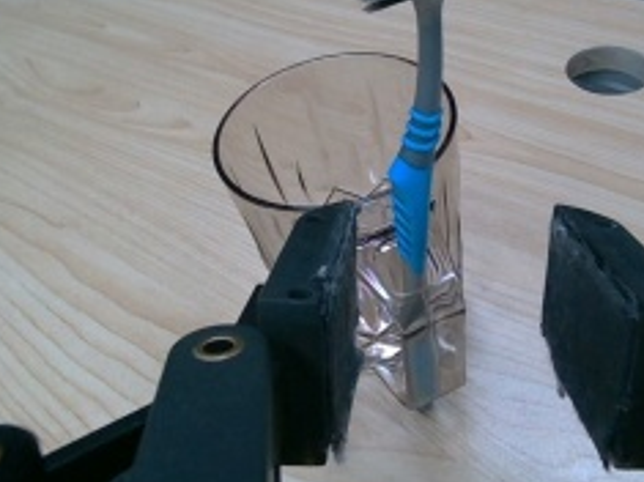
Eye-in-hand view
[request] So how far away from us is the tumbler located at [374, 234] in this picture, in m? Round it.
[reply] 0.17 m
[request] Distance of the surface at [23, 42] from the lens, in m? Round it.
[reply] 0.50 m
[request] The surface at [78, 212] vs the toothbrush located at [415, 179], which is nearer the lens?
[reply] the toothbrush located at [415, 179]
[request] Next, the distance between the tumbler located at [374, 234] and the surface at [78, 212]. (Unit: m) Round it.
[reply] 0.23 m
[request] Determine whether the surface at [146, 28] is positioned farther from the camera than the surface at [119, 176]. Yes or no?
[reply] yes
